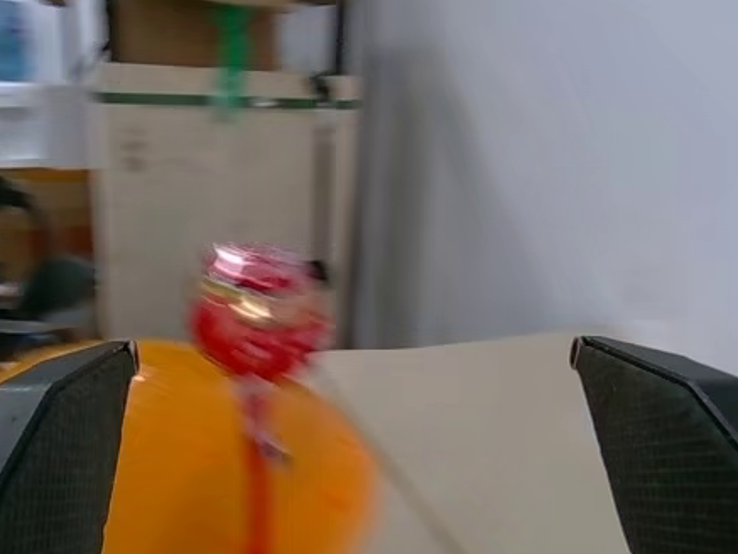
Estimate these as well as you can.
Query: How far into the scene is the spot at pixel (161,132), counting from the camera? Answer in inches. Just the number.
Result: 37.0
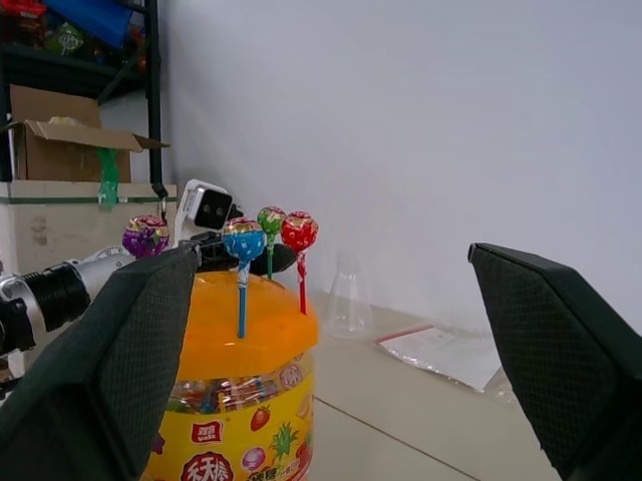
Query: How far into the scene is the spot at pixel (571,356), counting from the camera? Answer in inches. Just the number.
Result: 2.5
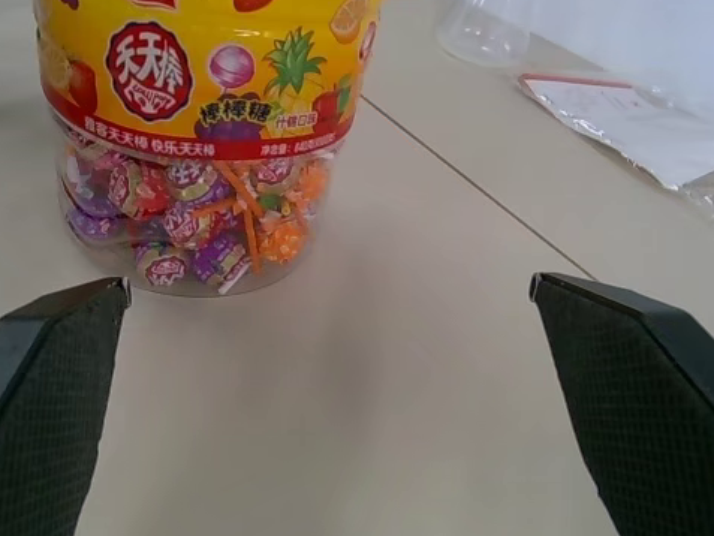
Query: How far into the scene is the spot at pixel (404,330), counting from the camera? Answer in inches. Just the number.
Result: 9.6
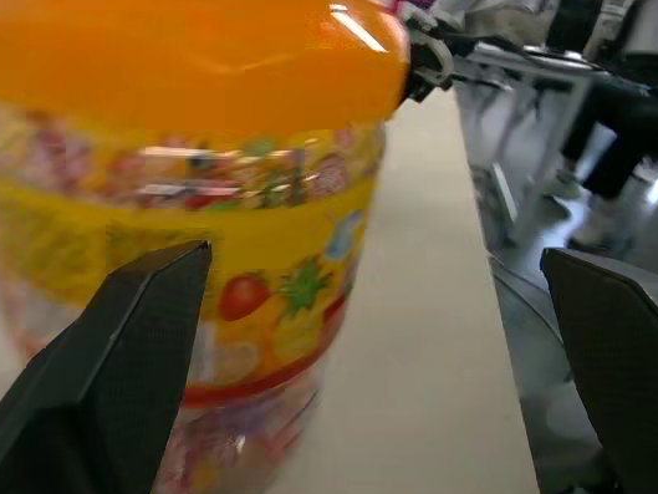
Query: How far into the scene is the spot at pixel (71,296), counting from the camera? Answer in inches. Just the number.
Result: 4.4
